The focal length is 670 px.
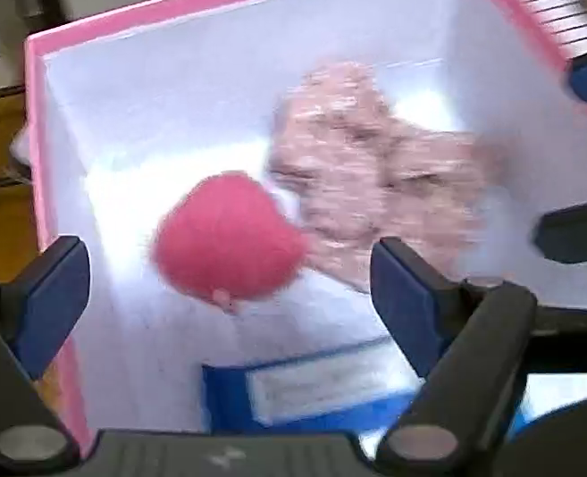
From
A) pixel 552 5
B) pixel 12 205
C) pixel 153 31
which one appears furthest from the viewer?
pixel 12 205

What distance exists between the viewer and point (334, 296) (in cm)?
30.7

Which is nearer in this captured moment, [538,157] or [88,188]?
[538,157]

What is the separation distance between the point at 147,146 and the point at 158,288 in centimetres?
7.2

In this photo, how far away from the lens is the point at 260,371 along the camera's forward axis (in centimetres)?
27.4

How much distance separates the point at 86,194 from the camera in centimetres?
30.5

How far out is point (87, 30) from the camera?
0.256 meters

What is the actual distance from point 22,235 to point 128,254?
0.862 metres

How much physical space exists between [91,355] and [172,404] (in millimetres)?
76

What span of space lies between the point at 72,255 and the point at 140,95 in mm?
180

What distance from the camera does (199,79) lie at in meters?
0.298

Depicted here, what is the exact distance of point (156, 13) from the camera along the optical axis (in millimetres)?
260

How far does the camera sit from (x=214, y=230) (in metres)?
0.288

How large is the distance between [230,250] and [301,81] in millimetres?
91

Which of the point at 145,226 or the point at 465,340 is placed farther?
the point at 145,226

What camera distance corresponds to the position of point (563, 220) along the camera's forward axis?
164 millimetres

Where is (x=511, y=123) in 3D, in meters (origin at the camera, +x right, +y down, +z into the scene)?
(0.101, -0.049, 0.294)

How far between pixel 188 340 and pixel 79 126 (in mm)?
112

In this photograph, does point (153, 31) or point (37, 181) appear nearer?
point (37, 181)

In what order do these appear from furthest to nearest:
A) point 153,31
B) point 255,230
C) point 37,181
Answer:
point 255,230 > point 153,31 > point 37,181

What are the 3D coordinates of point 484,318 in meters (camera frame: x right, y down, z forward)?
(0.028, 0.013, 0.096)

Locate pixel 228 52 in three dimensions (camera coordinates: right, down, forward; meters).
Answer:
(-0.029, -0.083, 0.289)

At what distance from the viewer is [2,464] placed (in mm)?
61
